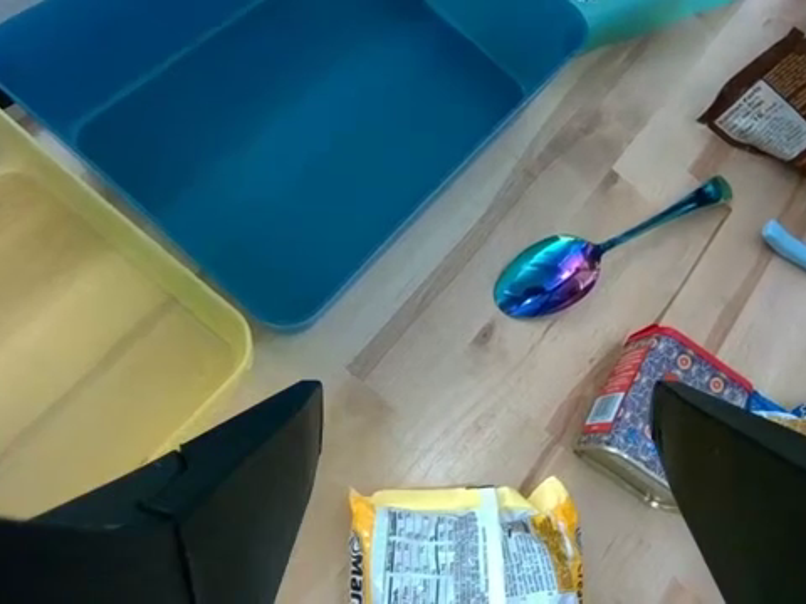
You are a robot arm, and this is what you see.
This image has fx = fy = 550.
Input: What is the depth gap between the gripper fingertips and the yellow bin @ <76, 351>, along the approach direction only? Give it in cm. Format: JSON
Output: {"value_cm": 14.4}
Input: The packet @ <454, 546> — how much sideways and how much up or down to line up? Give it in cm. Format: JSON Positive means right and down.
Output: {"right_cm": -0.4, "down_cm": 13.5}
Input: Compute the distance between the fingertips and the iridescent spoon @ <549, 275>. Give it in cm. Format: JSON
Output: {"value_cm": 22.0}
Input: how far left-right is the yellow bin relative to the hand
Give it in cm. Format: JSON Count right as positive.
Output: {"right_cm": -19.0}
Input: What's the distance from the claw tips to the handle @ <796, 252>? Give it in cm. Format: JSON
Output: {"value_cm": 36.7}
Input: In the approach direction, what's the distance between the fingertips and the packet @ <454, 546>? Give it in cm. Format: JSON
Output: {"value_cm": 10.3}
